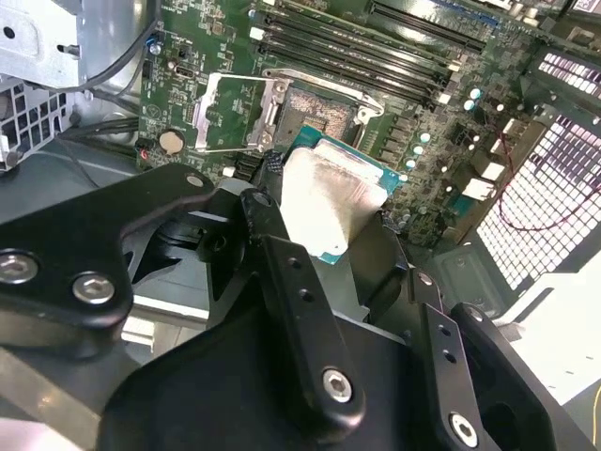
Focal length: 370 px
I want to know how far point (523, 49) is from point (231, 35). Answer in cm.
21.9

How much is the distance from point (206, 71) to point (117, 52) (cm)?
7.5

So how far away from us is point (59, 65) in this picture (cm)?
21.3

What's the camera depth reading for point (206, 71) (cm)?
29.2

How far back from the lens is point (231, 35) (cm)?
27.6

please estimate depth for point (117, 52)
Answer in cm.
29.7

